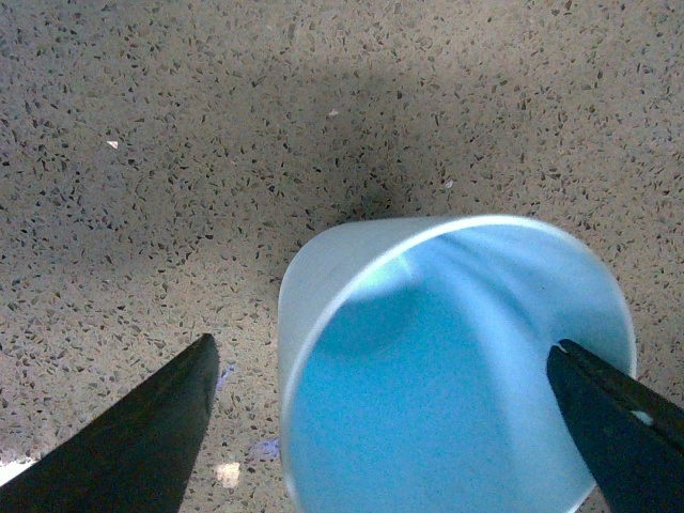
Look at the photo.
How far must I translate sideways so my jaws align with the cup at [449, 374] (cm)?
Right 2.6 cm.

Along the approach vector, what's the offset from the TCP to the cup at [449, 374] (cm)?
2.5 cm.

Which direction along the image's vertical axis must the gripper shift to point at the cup at [449, 374]?
Down.

